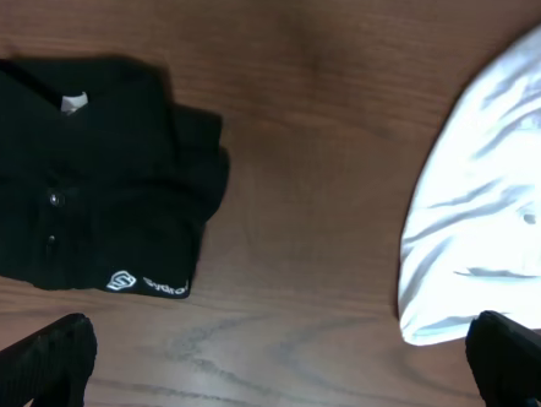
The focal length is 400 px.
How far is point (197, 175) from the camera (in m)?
0.36
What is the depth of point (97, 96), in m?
0.36
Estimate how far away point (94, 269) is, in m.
0.32
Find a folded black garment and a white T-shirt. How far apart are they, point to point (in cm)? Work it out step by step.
Folded black garment: pixel (74, 180), depth ~ 33.3 cm
White T-shirt: pixel (537, 180), depth ~ 41.7 cm
Offset in the image plane ~ 44.5 cm
Depth offset = 41.7 - 33.3 = 8.4 cm
Total distance = sqrt(offset in the image plane**2 + depth offset**2) = sqrt(44.5**2 + 8.4**2) = 45.3 cm
